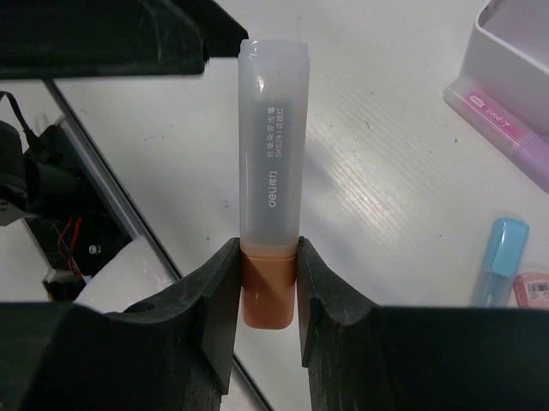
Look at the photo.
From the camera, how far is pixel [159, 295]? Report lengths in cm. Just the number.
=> 8.5
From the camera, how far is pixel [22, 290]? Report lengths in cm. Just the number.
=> 41.1
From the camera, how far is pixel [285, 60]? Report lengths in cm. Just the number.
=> 10.6
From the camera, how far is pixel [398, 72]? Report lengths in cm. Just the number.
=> 31.6
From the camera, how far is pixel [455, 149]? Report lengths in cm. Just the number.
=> 29.0
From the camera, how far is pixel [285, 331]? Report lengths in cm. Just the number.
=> 30.7
